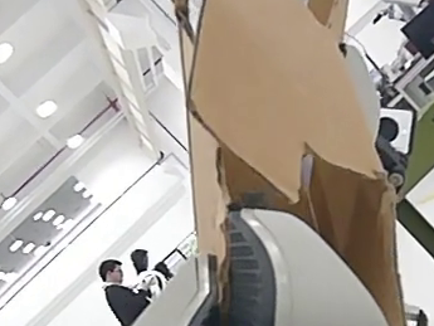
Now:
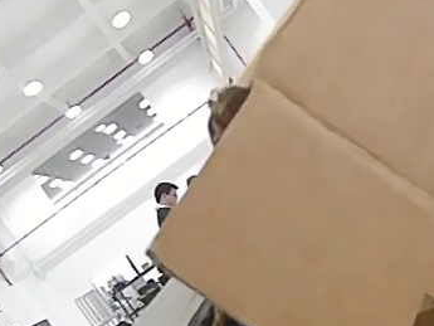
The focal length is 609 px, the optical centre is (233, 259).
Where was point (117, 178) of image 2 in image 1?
[61, 263]
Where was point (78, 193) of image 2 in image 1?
[23, 283]
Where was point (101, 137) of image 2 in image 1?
[40, 225]
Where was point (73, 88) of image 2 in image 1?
[6, 180]
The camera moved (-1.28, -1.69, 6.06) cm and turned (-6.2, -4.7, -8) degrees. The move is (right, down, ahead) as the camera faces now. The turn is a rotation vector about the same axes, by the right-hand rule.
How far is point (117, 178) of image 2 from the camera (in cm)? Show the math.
Same point in image 1: (61, 263)
Lens distortion: small
With the camera's turn undone = (61, 263) rotated by (6.2, 4.7, 8) degrees = (118, 177)
Disparity in x = 118 − 117 = 1 px, too small to triangulate
Depth by eye ≈ 646.0 cm
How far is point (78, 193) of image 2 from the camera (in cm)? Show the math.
Same point in image 1: (23, 283)
Lens distortion: small
With the camera's turn undone = (23, 283) rotated by (6.2, 4.7, 8) degrees = (80, 192)
Disparity in x = 80 − 78 = 2 px, too small to triangulate
Depth by eye ≈ 643.9 cm
